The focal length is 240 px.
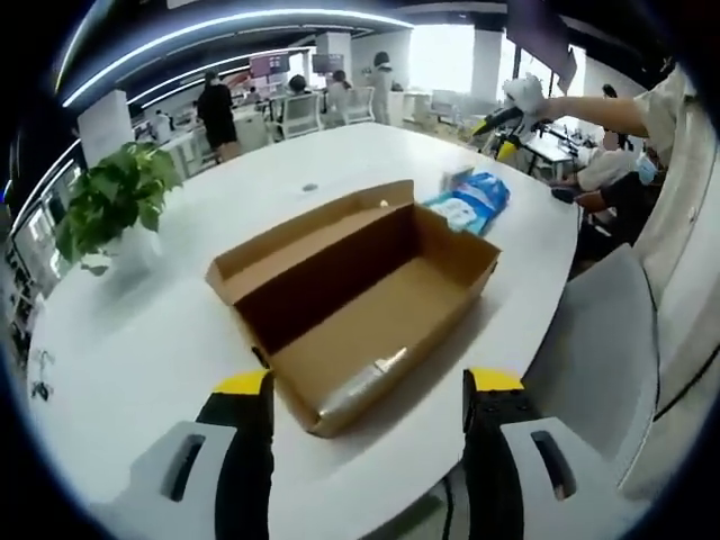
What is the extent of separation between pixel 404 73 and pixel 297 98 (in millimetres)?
3491

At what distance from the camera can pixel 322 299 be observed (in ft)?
1.025

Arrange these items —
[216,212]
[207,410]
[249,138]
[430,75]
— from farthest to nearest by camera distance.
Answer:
[430,75] > [249,138] > [216,212] > [207,410]

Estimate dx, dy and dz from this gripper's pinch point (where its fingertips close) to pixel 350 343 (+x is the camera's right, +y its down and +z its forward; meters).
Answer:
(-0.020, 0.043, 0.160)

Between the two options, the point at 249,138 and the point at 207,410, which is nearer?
the point at 207,410

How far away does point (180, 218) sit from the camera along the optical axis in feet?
1.714

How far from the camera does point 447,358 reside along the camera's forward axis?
270 millimetres

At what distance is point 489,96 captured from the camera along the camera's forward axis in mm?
3321

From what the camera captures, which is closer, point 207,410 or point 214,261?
point 207,410

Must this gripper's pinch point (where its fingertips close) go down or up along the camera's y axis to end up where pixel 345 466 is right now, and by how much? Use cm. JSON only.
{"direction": "down", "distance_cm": 15.4}

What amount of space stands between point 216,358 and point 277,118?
3.022 metres

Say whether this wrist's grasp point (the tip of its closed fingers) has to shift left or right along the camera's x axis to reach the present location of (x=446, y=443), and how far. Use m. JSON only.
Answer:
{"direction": "right", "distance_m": 0.086}

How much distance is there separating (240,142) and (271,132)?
421 millimetres

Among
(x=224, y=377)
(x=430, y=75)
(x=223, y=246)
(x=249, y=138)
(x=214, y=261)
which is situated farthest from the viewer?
(x=430, y=75)

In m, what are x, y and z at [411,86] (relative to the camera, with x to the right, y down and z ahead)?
(0.963, -4.150, 4.195)

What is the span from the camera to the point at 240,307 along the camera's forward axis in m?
0.227

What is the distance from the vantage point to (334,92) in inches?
97.13

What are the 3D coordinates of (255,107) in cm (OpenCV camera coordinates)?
(-167.7, -238.2, 263.7)

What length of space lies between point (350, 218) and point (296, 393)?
32.8 cm

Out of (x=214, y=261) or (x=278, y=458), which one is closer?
(x=278, y=458)

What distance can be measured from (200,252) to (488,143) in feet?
8.491

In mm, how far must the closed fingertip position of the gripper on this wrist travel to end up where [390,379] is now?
102

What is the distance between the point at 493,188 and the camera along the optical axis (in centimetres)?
47.8

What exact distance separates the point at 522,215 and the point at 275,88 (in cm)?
351.5

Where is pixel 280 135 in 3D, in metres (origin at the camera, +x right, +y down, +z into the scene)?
(-1.037, -1.557, 2.344)

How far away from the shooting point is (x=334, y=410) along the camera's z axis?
0.155m

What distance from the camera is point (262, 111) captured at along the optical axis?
8.205 ft
